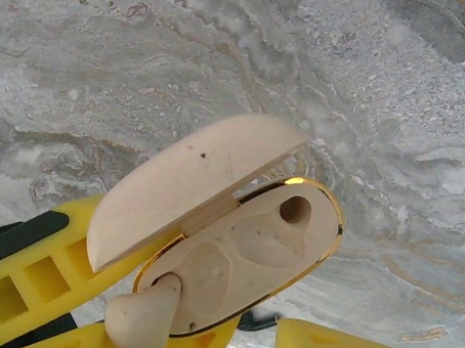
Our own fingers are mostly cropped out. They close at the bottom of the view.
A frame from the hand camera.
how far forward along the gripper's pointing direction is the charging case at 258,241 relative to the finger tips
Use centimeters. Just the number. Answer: 1.3
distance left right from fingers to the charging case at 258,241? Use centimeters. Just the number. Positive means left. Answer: -1.5
